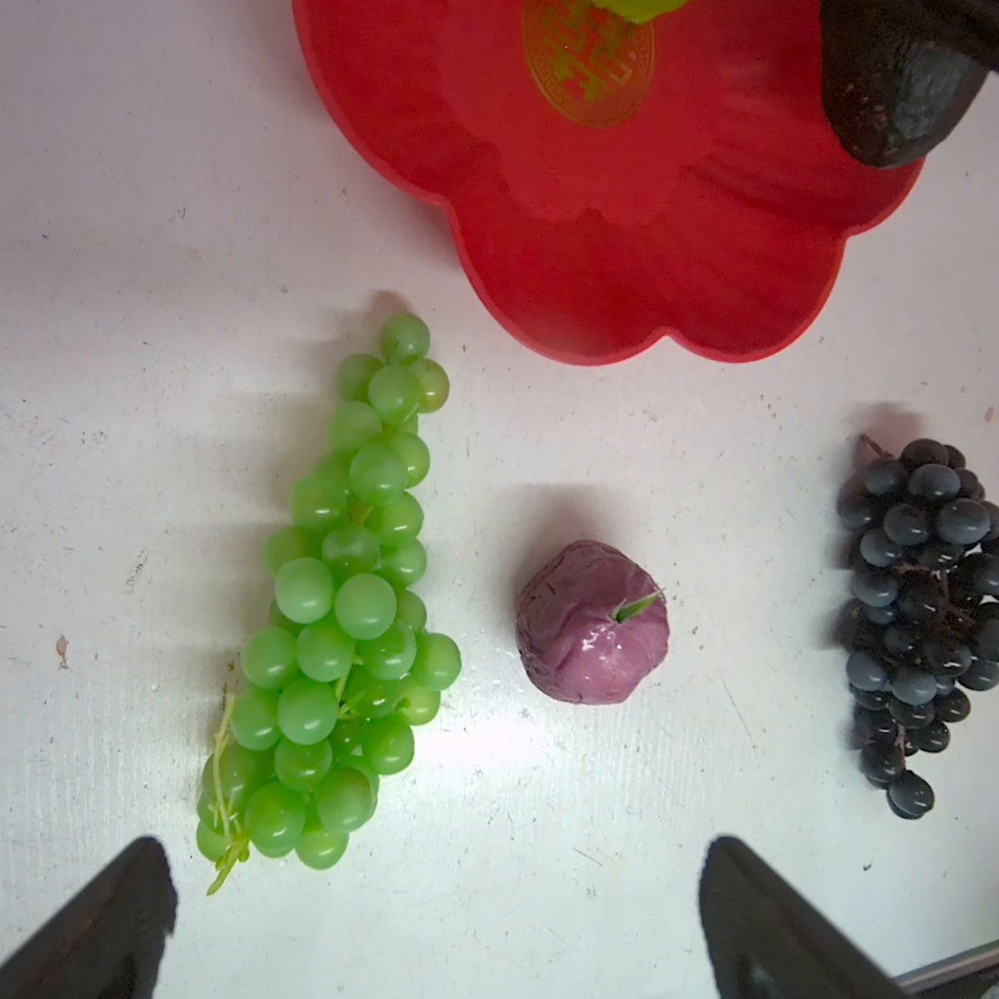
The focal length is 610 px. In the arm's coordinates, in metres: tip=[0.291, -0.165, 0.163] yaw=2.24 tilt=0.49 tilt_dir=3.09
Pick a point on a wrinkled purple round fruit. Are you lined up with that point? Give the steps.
Wrinkled purple round fruit: pixel (590, 612)
Going straight down, the gripper lands at: (325, 678)
Gap right in the picture: about 0.096 m
Gap up in the picture: about 0.010 m
Picture right, in the arm's axes = (cos(yaw), sin(yaw)) = (cos(2.24), sin(2.24)) = (-0.620, 0.784)
Picture up, in the arm's axes = (-sin(yaw), cos(yaw)) = (-0.784, -0.620)
Move = gap right * picture right + gap up * picture up = 0.096 * (-0.620, 0.784) + 0.010 * (-0.784, -0.620) = (-0.067, 0.069) m
Target = tip + move = (0.291, -0.165) + (-0.067, 0.069) = (0.224, -0.096) m
Distance to move = sqrt((-0.067)^2 + 0.069^2) = 0.096 m
Lined up (within 0.02 m)? 0.096 >= 0.02, so no
